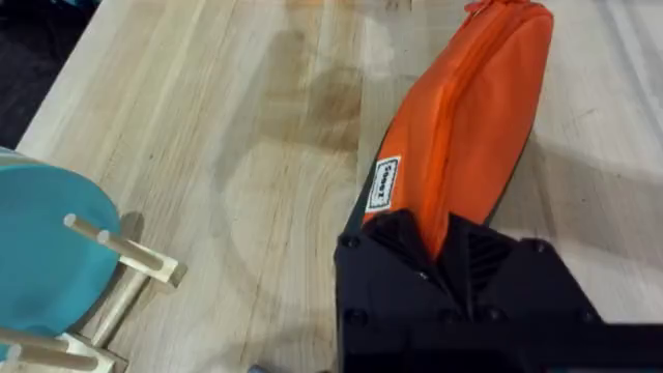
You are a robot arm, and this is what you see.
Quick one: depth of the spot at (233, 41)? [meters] approx. 0.385 m
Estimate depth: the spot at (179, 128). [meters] approx. 0.335 m
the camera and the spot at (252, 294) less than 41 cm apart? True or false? true
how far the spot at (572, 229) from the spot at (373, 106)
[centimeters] approx. 17.4 cm
